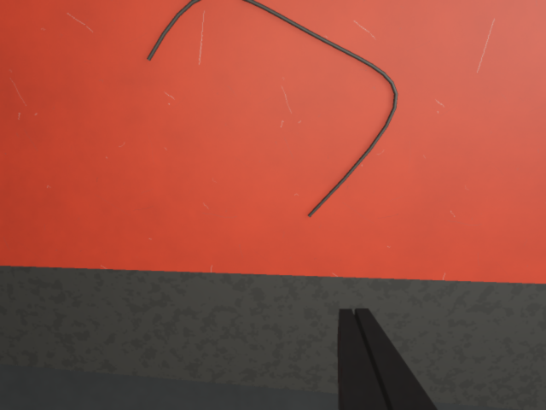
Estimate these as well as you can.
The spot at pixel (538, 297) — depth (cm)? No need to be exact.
41 cm
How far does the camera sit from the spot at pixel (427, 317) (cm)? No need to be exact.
42 cm
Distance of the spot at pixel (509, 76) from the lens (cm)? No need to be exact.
34 cm
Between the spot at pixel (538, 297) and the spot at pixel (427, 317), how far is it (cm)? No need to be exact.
10 cm
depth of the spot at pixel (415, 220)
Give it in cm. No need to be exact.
38 cm
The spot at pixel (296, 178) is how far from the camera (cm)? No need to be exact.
37 cm
